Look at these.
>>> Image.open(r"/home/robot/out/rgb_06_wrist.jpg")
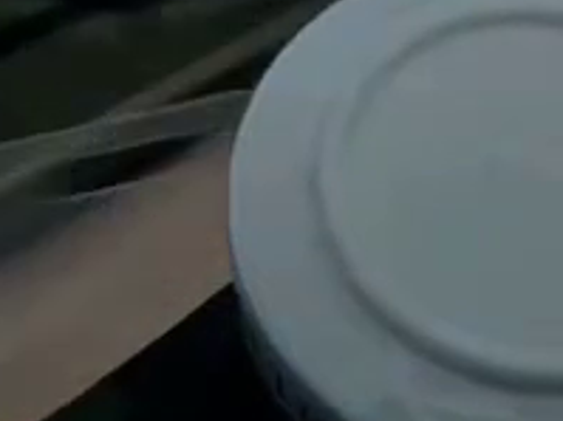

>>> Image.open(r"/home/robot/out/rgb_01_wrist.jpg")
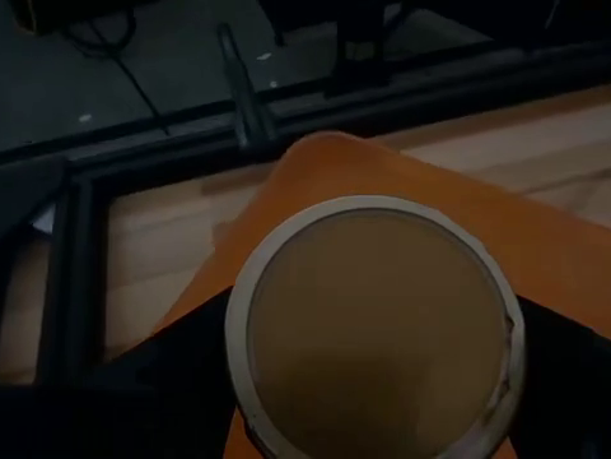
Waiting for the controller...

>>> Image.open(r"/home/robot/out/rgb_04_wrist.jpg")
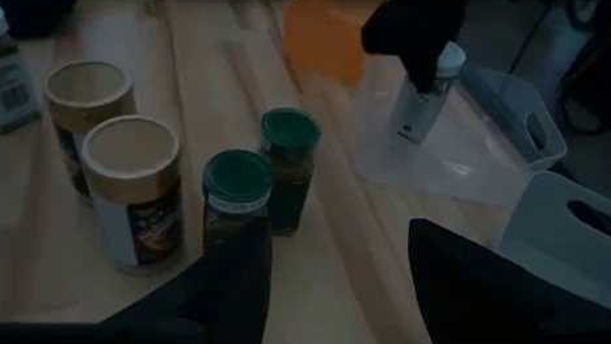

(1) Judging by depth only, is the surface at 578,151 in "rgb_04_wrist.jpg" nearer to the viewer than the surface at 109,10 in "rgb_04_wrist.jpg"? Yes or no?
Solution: no
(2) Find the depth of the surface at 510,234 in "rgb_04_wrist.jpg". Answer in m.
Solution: around 0.395 m
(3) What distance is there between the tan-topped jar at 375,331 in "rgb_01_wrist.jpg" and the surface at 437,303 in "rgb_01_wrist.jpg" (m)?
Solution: around 0.014 m
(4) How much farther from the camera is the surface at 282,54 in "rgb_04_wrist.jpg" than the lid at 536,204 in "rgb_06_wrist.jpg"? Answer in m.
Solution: 0.514 m
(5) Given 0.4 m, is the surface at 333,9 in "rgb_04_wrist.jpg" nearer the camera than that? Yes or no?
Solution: no
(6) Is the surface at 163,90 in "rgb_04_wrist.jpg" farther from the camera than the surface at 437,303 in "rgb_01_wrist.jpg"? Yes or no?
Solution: yes
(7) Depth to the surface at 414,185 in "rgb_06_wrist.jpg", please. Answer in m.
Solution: around 0.068 m
